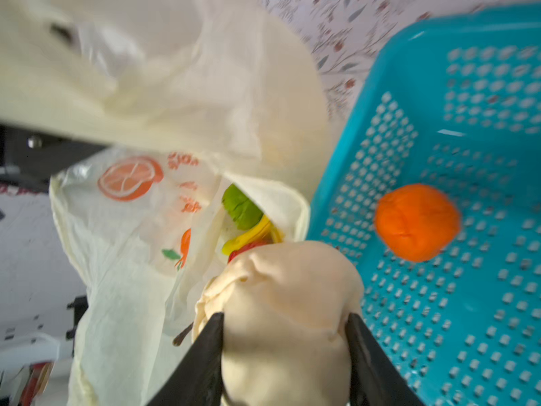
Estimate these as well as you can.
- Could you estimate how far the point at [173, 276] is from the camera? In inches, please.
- 10.3 inches.
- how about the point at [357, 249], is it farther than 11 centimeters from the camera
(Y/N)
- Y.
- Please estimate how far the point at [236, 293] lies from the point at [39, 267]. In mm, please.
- 780 millimeters.
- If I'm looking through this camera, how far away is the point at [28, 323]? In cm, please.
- 36.0 centimeters.
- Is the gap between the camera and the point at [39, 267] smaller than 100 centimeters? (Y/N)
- Y.
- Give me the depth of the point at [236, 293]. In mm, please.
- 86 millimeters.
